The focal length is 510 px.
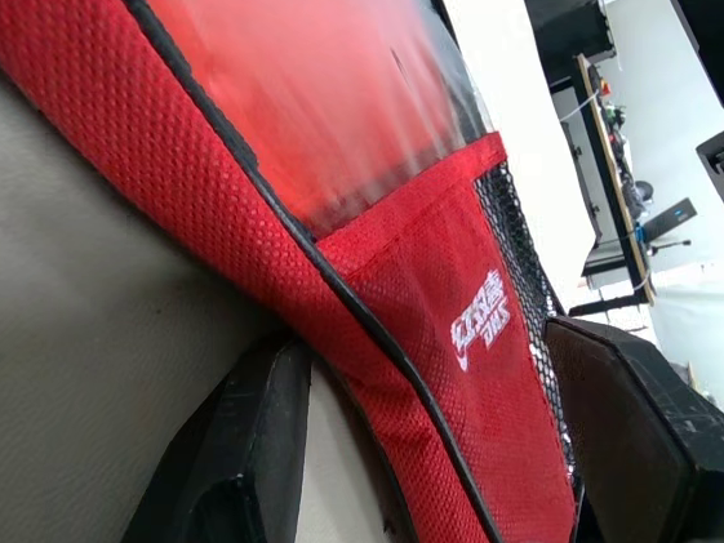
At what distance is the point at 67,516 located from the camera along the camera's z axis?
0.067 metres

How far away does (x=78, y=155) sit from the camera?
0.076 m

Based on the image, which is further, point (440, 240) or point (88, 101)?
point (440, 240)

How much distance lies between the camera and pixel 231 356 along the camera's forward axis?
0.088 metres

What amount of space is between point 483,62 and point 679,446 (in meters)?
0.272

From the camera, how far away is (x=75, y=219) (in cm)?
7.5

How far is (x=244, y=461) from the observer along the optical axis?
65 mm

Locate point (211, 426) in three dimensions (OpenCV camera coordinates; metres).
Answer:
(-0.022, 0.022, 0.072)

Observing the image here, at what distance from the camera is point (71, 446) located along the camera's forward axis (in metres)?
0.069

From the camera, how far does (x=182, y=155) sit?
0.072 metres

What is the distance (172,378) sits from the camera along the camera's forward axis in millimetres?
82

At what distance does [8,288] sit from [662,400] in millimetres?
89

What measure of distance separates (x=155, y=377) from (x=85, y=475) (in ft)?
0.054

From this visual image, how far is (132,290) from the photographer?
0.261 feet

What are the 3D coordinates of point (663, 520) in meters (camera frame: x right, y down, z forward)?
(0.038, 0.031, 0.061)

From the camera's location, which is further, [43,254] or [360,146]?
[360,146]

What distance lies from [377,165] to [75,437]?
0.088 meters

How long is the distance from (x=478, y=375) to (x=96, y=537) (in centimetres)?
9.1

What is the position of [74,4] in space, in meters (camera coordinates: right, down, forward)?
(-0.035, -0.033, 0.063)

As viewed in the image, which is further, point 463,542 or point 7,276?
point 463,542

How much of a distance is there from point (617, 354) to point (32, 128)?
0.092m
